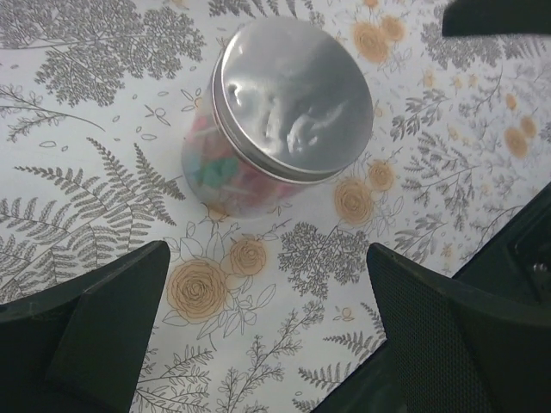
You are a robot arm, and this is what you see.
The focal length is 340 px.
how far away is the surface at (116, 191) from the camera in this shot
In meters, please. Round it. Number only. 0.21
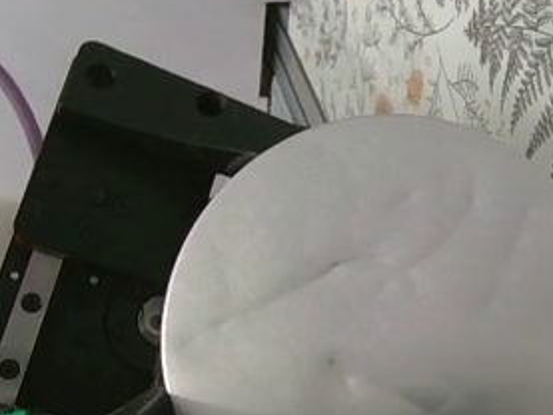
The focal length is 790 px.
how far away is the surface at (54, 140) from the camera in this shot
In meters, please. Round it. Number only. 0.24
